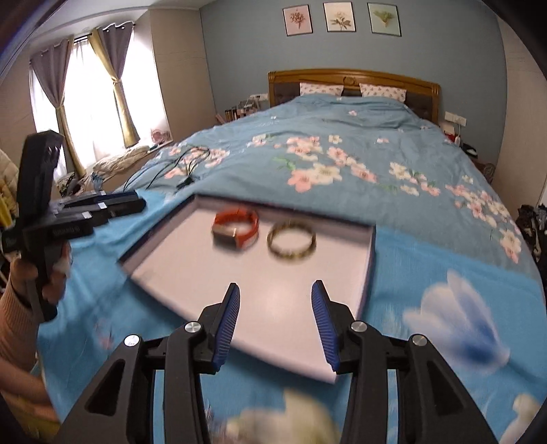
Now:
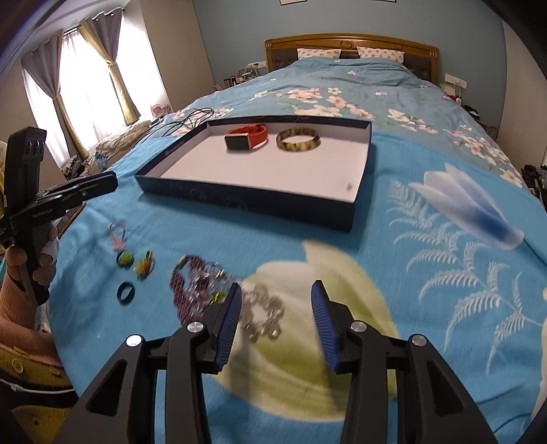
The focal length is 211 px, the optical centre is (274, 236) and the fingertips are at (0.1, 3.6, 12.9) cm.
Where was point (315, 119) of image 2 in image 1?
[313, 212]
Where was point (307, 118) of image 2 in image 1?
[304, 212]
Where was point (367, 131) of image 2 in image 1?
[369, 234]
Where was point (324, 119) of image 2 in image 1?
[323, 214]
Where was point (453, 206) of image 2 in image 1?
[446, 336]
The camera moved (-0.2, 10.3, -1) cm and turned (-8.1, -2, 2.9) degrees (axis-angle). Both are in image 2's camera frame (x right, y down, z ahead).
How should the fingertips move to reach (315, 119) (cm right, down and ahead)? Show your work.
Match in image 1: (313, 212)
Lens distortion: too large to triangulate
Estimated depth: about 27.2 cm
Right of the camera: about 6.1 cm
Down from the camera: about -17.4 cm
Offset = (right, down, depth) - fingertips = (6.1, -17.4, 27.2) - (0.1, 3.6, 12.9) = (6.0, -21.0, 14.3) cm
Between the fingers? no
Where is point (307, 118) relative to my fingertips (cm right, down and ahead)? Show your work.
Match in image 1: (304, 212)
Lens distortion: too large to triangulate
Estimated depth: about 27.6 cm
Right of the camera: about 4.8 cm
Down from the camera: about -17.8 cm
Offset = (right, down, depth) - fingertips = (4.8, -17.8, 27.6) - (0.1, 3.6, 12.9) = (4.7, -21.4, 14.7) cm
Between the fingers? no
